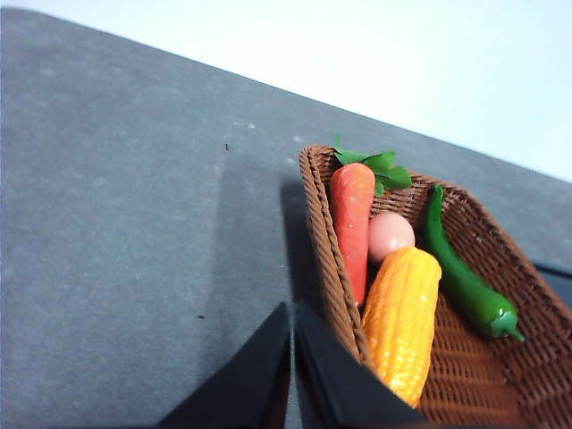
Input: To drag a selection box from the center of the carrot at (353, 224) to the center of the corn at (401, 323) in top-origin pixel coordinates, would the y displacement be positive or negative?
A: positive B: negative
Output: A
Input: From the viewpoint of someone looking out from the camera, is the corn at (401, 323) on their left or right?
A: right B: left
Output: A
